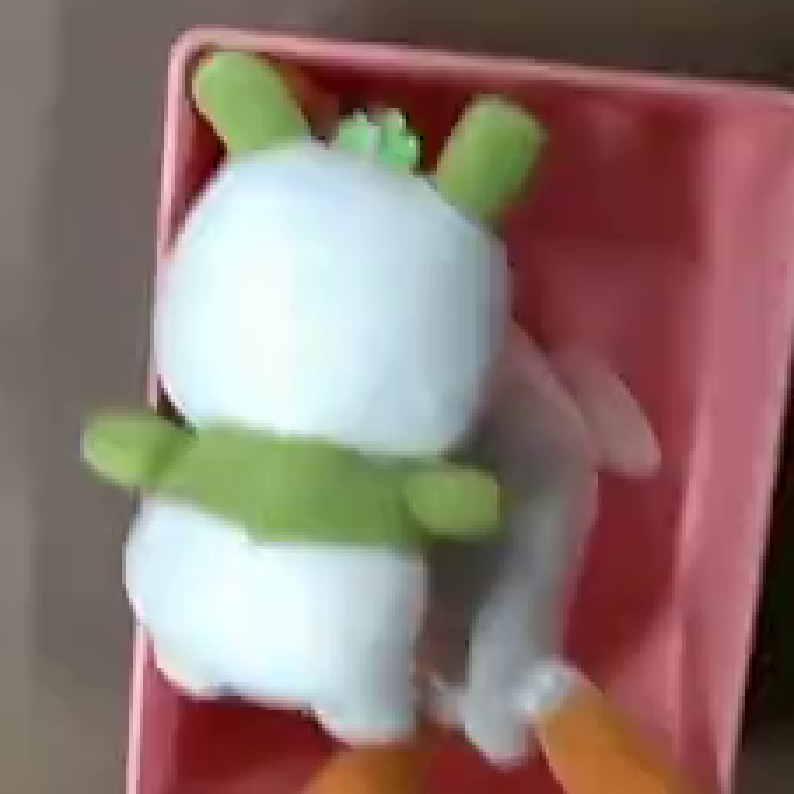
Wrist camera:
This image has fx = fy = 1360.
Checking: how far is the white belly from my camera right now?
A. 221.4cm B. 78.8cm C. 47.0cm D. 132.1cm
C
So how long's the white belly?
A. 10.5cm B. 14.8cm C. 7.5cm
A
